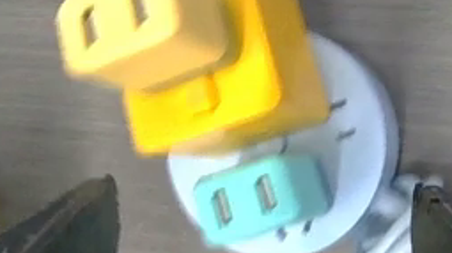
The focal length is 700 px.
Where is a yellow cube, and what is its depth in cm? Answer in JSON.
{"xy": [148, 29], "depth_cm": 20.1}
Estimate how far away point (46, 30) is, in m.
0.365
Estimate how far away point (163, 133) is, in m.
0.243
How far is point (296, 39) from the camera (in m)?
0.266
